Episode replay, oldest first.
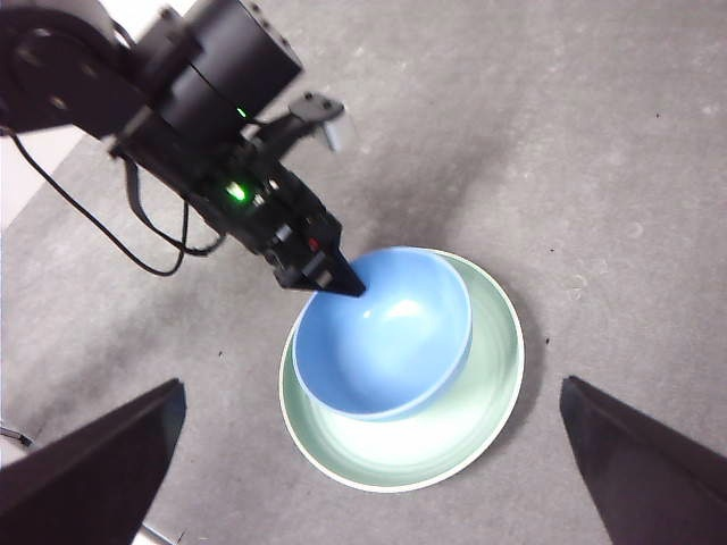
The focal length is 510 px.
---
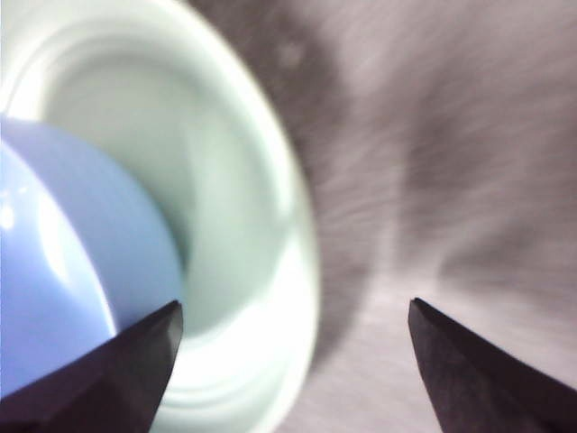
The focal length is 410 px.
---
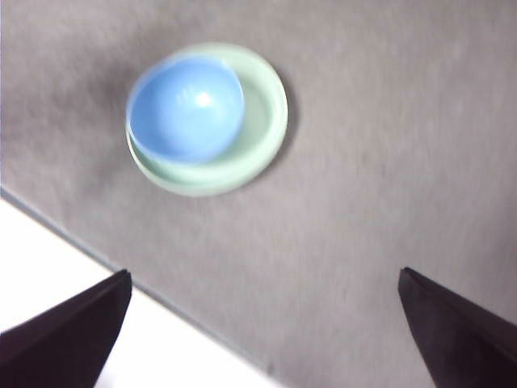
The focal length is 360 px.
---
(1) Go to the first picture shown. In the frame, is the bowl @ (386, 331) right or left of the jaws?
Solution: Right
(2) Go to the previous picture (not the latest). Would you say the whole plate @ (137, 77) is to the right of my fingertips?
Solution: No
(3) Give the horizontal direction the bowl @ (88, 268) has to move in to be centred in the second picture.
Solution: Right
